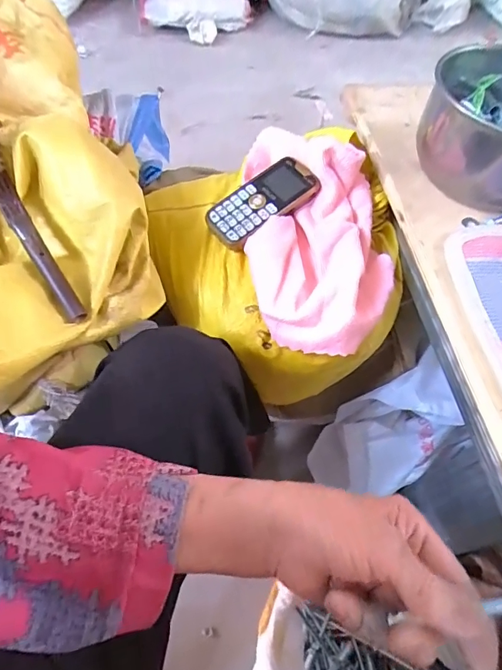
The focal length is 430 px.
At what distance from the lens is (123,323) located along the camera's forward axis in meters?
0.421

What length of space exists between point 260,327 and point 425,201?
21.7cm

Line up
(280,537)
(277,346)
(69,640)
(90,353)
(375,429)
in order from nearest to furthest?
(280,537) < (69,640) < (277,346) < (90,353) < (375,429)

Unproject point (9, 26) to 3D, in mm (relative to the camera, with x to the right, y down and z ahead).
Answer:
(-284, -363, 512)

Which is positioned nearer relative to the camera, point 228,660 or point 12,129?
point 12,129

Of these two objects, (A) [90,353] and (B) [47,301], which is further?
(A) [90,353]

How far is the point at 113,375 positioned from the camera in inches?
14.27

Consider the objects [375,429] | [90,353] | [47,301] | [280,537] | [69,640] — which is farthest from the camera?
[375,429]

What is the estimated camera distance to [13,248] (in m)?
0.438

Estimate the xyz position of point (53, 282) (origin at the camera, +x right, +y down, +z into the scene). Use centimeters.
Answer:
(-18.2, -4.9, 40.2)

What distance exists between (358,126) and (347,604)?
0.512 metres

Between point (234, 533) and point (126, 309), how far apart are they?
24.0 centimetres

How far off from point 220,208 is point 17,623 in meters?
0.397

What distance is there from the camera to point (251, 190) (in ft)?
1.601

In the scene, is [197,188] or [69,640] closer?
[69,640]

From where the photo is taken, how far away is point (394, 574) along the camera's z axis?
0.231 meters

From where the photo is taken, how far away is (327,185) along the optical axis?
487 mm

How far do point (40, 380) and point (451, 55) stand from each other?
54.8cm

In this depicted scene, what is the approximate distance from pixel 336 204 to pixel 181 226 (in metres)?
0.186

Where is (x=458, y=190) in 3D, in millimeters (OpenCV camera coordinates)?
(211, -147, 443)

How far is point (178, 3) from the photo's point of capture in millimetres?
1945

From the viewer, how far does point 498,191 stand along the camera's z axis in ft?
1.407

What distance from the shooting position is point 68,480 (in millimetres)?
277
